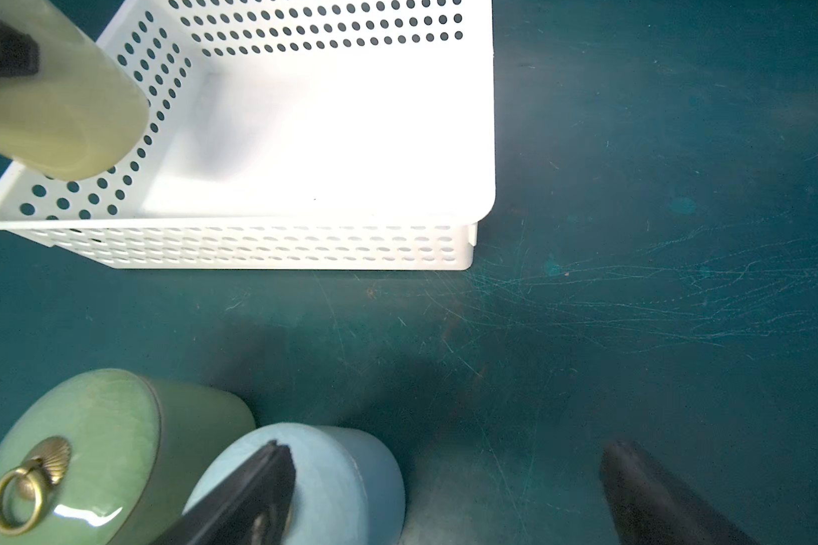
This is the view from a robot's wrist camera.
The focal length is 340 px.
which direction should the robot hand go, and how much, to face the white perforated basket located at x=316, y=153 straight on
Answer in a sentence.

Shift it 12.5 cm left and 4.4 cm up.

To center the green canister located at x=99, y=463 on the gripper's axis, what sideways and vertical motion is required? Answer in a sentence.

To center the green canister located at x=99, y=463 on the tool axis, the gripper moves 15.2 cm left and 4.7 cm down.

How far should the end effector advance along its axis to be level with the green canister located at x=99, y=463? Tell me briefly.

3.5 cm or so.

